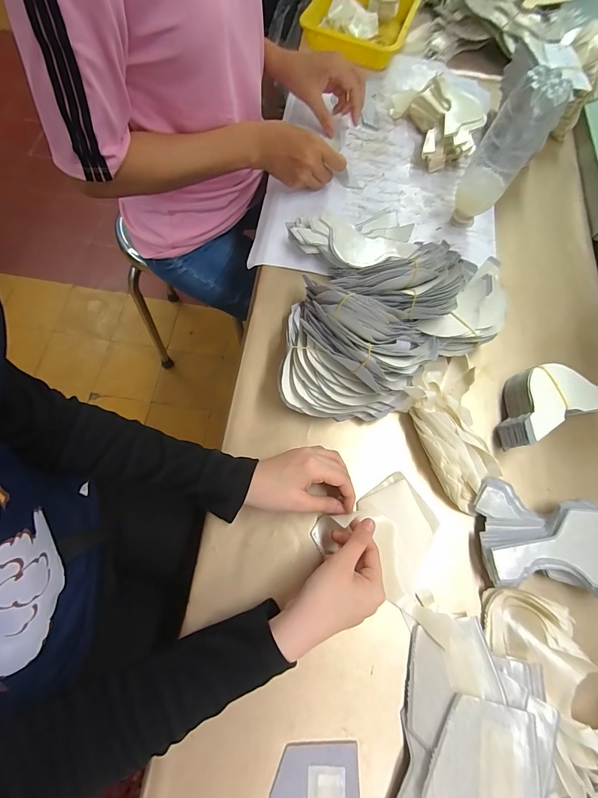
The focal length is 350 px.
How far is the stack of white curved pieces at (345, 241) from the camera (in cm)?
51.8
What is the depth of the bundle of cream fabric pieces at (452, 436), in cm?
44.2
